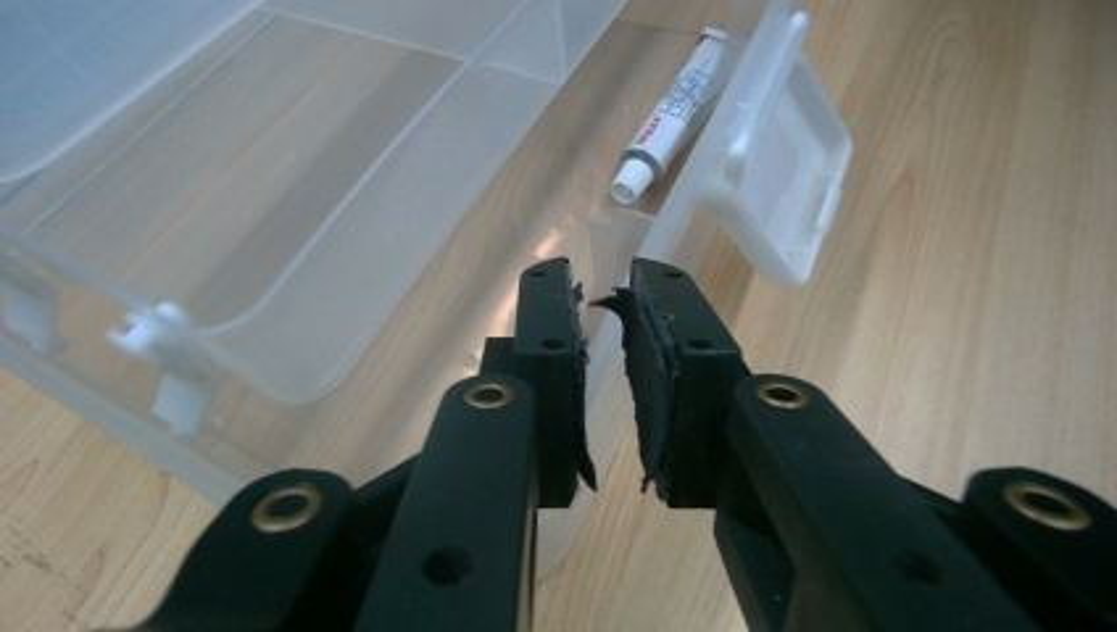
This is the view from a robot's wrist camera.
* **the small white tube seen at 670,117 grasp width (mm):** 20
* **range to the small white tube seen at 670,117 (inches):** 10.5
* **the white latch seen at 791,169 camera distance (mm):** 189
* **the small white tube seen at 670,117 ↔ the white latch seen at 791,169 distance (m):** 0.093
